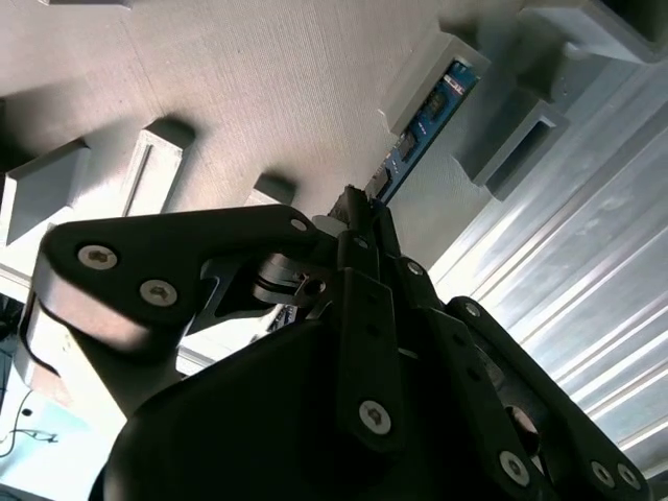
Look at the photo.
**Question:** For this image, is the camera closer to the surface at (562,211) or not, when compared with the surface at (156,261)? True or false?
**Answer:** False

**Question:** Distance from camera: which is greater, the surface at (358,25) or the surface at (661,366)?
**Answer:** surface at (661,366)

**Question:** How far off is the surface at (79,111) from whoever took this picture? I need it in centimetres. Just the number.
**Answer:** 16.6

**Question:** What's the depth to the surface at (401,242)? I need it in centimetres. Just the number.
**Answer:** 19.1

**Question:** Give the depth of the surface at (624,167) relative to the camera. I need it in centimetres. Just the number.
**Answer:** 17.2

